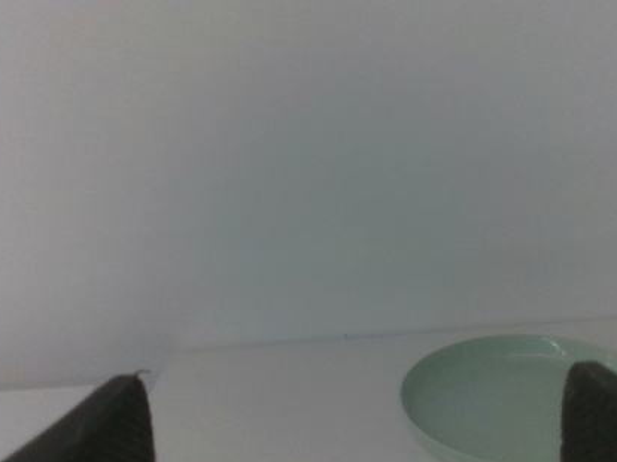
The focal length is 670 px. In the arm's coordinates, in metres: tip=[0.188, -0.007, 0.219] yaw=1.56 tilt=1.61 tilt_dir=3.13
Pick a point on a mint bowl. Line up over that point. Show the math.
Mint bowl: pixel (513, 409)
Going straight down, the gripper lands: below the picture
Gap right in the picture ≈ 0.115 m
Gap up in the picture ≈ 0.336 m
Picture right, in the arm's axes = (cos(yaw), sin(yaw)) = (cos(1.56), sin(1.56)) = (0.011, 1.000)
Picture up, in the arm's axes = (-sin(yaw), cos(yaw)) = (-1.000, 0.011)
Move = gap right * picture right + gap up * picture up = 0.115 * (0.011, 1.000) + 0.336 * (-1.000, 0.011) = (-0.335, 0.119) m
Goal = tip + move = (0.188, -0.007) + (-0.335, 0.119) = (-0.147, 0.112) m
Distance to move = sqrt((-0.335)^2 + 0.119^2) = 0.356 m
Lined up before moving (within 0.02 m)? 0.356 >= 0.02, so no
